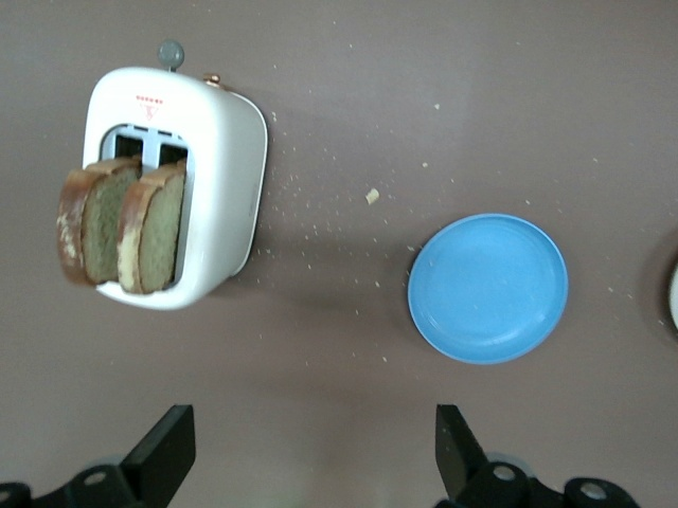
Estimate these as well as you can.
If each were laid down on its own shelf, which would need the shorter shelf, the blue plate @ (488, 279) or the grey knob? the grey knob
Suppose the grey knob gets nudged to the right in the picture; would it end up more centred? yes
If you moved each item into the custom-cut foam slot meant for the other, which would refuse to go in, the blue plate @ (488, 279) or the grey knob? the blue plate
